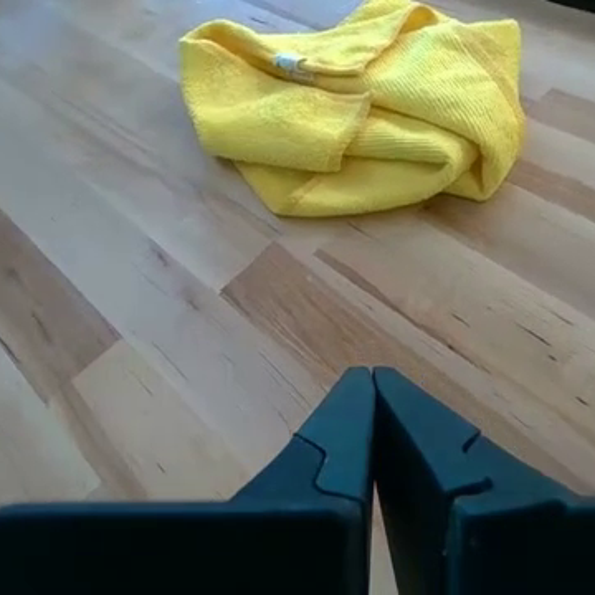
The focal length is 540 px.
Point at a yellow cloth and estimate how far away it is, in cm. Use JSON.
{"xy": [361, 114], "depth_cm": 25.6}
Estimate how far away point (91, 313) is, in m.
0.259
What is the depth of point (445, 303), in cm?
23.0
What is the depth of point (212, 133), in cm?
28.6
